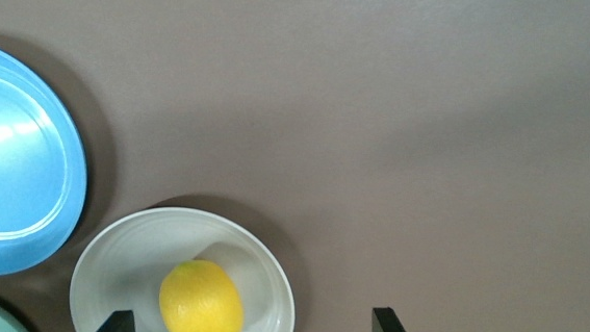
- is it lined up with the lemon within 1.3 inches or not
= No
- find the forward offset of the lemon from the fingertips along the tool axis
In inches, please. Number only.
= 5
